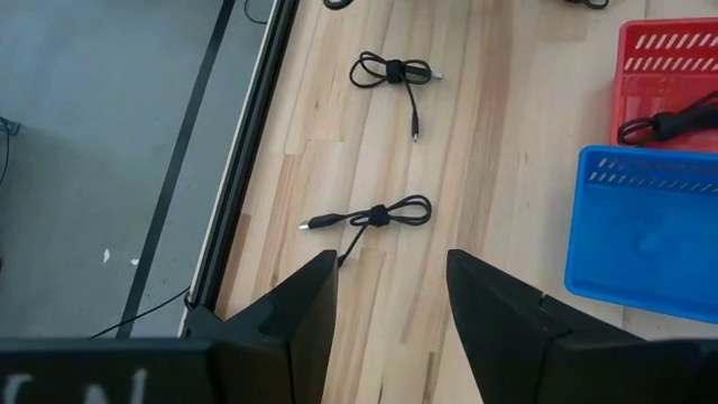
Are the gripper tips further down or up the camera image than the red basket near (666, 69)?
down

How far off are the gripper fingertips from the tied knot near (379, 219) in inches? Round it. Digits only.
10

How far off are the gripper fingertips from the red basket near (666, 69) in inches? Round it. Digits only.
14

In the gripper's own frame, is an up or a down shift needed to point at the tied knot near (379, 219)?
down

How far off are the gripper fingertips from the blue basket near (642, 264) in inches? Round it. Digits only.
11

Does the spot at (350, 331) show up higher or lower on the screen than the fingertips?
lower

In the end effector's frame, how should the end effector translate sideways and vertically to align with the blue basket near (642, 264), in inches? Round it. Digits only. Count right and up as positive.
9, -4

